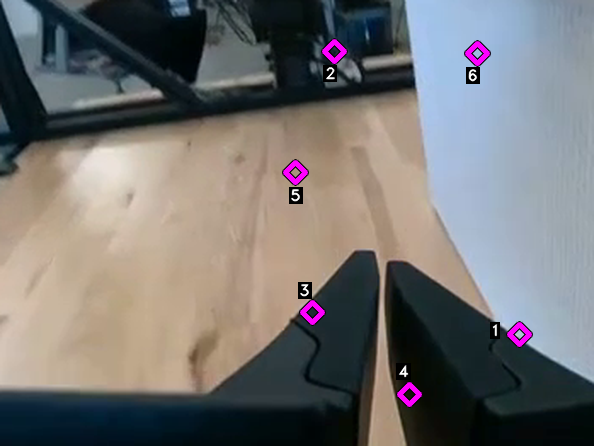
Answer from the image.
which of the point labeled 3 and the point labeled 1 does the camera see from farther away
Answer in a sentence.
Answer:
I think the point labeled 1.
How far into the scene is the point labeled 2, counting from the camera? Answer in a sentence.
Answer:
That's 68.9 cm.
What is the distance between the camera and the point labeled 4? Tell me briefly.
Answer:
Somewhere near 9.0 cm.
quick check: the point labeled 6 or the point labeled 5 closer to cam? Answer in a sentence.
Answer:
It looks like the point labeled 6 is nearer.
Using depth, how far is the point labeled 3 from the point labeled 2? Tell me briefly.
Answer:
Just about 65.3 cm.
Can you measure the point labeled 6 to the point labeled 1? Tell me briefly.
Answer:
About 14.8 cm apart.
